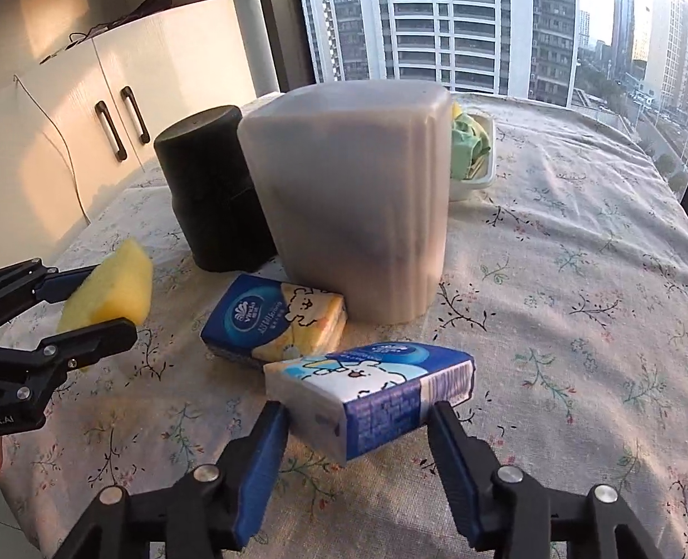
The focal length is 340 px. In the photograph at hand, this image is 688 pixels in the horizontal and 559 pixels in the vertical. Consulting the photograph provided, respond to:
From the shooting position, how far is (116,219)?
15.15 inches

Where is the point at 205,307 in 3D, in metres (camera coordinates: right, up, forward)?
(-0.103, -0.018, 0.238)

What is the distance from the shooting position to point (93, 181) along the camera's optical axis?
1.564 ft

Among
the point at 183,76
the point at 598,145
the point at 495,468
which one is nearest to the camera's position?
the point at 495,468

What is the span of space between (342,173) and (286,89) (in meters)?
0.830

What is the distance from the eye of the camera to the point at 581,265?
218 millimetres

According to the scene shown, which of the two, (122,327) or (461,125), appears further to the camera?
(461,125)

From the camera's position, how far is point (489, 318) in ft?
0.644

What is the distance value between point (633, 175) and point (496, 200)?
10.00 inches

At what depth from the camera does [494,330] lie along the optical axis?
0.191 meters

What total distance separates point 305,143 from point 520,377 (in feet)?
0.542

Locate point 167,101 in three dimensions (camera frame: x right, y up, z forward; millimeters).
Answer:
(-365, 383, 572)

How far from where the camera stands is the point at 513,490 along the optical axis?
0.062m

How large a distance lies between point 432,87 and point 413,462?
0.195 metres

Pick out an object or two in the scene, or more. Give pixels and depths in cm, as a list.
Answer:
- white tray [482,180]: 25.1 cm
- table [578,282]: 20.8 cm

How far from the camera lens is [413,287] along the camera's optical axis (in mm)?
190

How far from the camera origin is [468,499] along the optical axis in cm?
6.5

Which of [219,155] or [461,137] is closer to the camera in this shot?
[219,155]
